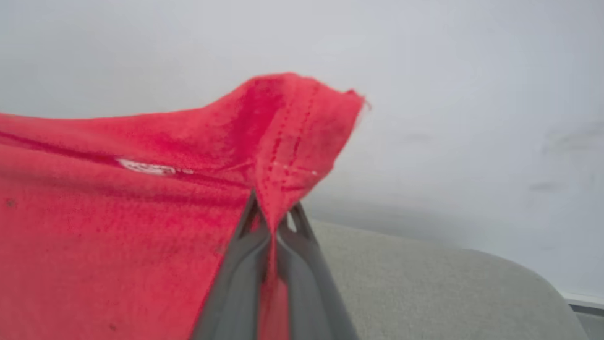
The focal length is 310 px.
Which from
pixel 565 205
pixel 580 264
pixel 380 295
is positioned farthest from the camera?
pixel 580 264

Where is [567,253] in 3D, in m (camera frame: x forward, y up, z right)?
(0.573, -0.150, 0.478)

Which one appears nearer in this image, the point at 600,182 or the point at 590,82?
the point at 590,82

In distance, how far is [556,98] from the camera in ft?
1.248

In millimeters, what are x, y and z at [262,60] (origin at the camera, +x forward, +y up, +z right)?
(377, 137, -50)

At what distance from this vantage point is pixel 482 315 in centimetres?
33.0

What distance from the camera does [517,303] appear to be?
1.145 ft

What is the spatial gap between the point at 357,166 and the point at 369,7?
0.741 feet

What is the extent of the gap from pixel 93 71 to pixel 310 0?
0.318 metres

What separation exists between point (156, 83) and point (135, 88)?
38 millimetres

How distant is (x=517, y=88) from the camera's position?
376mm

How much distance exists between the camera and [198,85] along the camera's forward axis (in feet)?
1.336

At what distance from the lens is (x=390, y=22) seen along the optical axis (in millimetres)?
339

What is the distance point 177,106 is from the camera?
1.419 ft

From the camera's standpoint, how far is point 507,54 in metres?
0.351

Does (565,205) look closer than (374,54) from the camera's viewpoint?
No

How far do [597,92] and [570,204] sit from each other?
200mm

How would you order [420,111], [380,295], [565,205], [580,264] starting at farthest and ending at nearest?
1. [580,264]
2. [565,205]
3. [420,111]
4. [380,295]

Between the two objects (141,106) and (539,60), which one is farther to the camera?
(141,106)

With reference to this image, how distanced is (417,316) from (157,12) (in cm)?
44.7

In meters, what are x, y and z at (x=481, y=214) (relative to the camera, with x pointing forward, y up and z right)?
(0.528, -0.075, 0.298)

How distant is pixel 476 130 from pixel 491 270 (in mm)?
178

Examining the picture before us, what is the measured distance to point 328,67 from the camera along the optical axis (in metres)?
0.378
